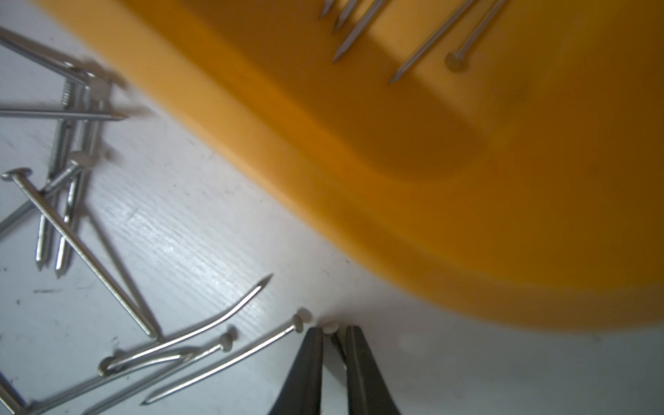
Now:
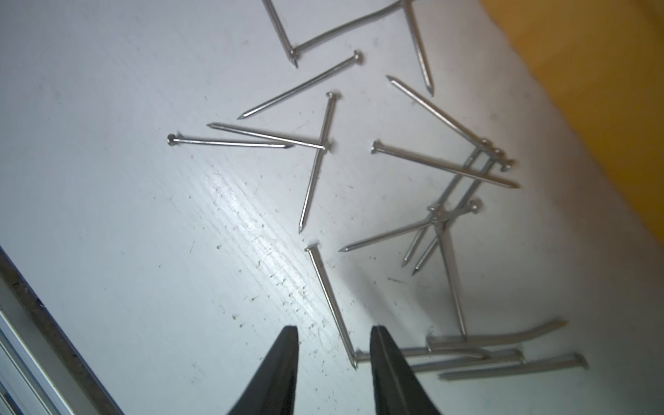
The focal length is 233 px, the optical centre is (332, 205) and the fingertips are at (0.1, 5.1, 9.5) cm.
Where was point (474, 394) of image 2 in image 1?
[194, 406]
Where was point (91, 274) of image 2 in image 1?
out of view
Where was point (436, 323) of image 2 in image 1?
[120, 331]
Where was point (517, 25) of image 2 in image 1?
out of view
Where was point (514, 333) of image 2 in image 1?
[219, 310]
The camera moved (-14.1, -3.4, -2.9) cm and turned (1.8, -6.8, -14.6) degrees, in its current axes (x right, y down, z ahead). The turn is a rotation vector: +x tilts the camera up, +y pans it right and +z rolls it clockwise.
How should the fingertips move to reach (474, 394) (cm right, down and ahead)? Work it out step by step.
Match in image 1: (194, 406)
Lens distortion: small
With the camera's turn undone = (194, 406) rotated by (-1.8, 6.8, 14.6) degrees = (182, 368)
Shift in x = 182 - 474 = -292 px
Pixels from centre = 182 - 332 = -150 px
Depth = (focal length * move right - pixels from centre * move ahead) / shift = (233 * (-14.1) - (-150) * (-2.9)) / (-292) = (-3285.3 - 435) / (-292) = -3720.3 / (-292) = 12.7 cm
Right of the camera: about 7.7 cm
Down from the camera: about 9.6 cm
From the fingertips = (right, down, depth) - fingertips = (7.7, 9.6, 12.7) - (0.1, 5.1, 9.5) = (7.6, 4.5, 3.2) cm
Between the fingers? no
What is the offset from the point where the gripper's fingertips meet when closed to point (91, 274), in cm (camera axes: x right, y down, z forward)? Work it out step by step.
Match in image 1: out of view, so can't triangulate
Depth: about 15.4 cm
Right of the camera: about -16.0 cm
Down from the camera: about 4.3 cm
From the fingertips = (right, down, depth) - fingertips = (-16.0, 4.3, 15.4) - (0.1, 5.1, 9.5) = (-16.1, -0.8, 5.9) cm
Between the fingers? no
